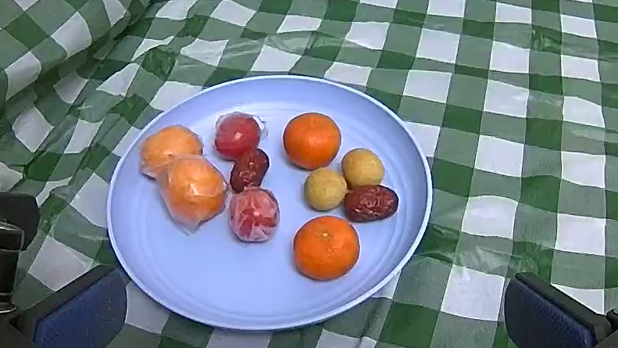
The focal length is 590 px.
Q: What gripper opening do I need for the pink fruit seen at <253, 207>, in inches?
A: approximately 1.2in
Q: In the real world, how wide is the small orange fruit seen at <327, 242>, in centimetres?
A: approximately 3.7cm
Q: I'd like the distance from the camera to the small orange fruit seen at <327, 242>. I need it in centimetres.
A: approximately 31.7cm
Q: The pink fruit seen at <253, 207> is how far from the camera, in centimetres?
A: approximately 33.6cm
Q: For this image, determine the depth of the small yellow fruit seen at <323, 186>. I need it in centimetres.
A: approximately 35.3cm
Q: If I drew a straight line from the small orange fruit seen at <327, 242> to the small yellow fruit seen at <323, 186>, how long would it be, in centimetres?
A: approximately 4.6cm
